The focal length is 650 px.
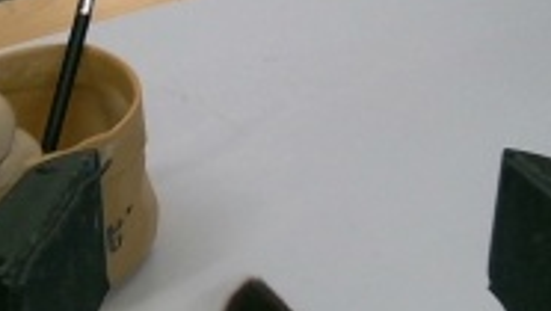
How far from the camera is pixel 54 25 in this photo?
0.434 m

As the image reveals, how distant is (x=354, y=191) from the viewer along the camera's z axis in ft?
0.997

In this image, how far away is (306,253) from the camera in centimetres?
27.4

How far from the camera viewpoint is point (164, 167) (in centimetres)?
30.8

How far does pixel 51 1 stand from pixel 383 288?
0.329 m

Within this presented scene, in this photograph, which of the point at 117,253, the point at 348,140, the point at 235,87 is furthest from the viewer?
the point at 235,87

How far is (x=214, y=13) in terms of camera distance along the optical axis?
1.368 feet

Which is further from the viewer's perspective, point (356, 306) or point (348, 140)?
point (348, 140)

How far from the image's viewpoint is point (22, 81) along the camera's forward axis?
0.241 m

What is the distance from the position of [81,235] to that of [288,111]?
0.861 feet

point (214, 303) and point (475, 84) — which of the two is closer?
point (214, 303)

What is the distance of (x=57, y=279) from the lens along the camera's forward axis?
78mm

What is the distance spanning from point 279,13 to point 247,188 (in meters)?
0.163

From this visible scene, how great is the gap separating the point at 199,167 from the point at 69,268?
22.7 centimetres

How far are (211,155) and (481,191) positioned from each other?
12.9 cm

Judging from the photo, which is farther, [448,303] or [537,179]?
[448,303]

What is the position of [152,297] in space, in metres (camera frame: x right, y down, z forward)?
(-0.049, 0.056, 0.252)

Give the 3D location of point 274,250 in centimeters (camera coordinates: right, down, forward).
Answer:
(-0.1, 4.0, 27.4)

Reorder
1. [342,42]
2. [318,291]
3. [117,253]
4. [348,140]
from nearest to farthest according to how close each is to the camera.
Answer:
[117,253], [318,291], [348,140], [342,42]

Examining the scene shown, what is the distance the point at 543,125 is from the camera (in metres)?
0.350

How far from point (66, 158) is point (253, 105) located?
252 mm

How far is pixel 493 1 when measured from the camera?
0.452 metres

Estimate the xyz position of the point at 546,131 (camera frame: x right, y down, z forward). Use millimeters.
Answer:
(142, -12, 348)
